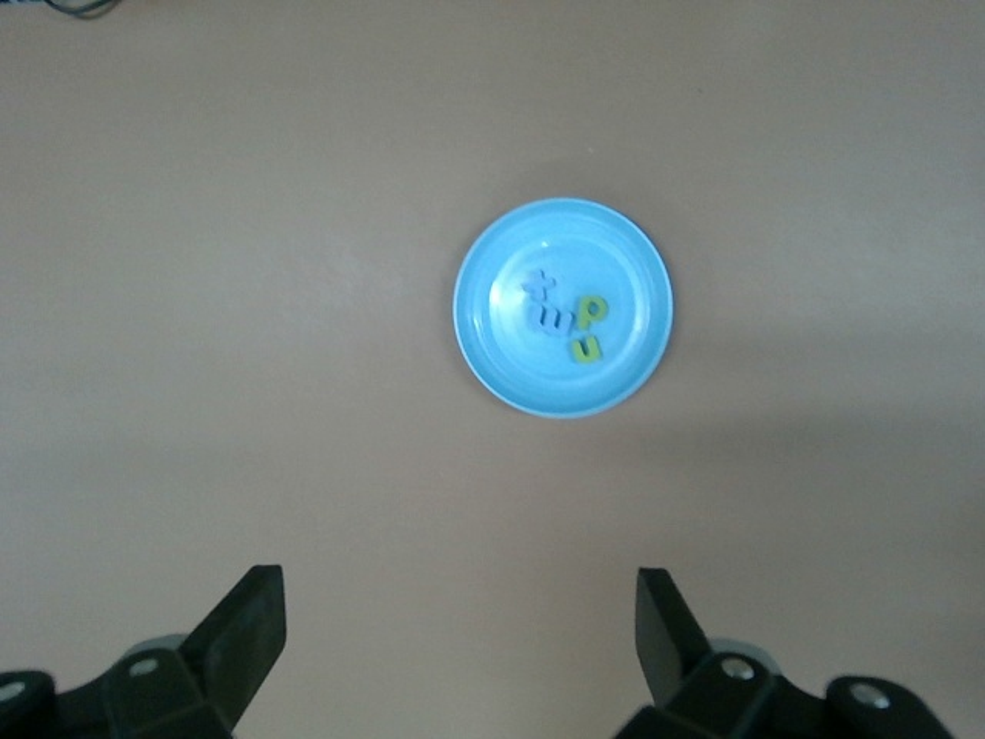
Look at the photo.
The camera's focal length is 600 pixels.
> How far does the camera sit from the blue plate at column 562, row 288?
56.3 centimetres
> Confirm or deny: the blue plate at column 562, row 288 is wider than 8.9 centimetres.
Yes
